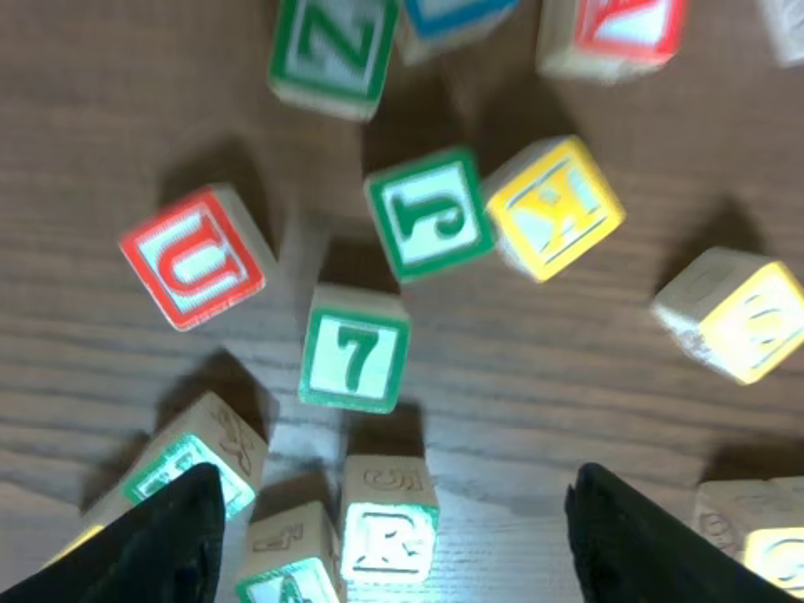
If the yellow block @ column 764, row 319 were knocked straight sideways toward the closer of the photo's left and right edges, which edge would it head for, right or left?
right

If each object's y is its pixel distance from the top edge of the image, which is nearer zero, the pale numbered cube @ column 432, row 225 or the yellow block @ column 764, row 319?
the pale numbered cube

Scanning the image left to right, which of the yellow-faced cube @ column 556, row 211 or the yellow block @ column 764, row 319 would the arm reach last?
the yellow block

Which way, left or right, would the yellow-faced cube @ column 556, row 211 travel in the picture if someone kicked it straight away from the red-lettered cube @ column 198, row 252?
right

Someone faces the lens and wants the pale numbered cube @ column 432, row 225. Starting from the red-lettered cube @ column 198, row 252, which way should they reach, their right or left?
left

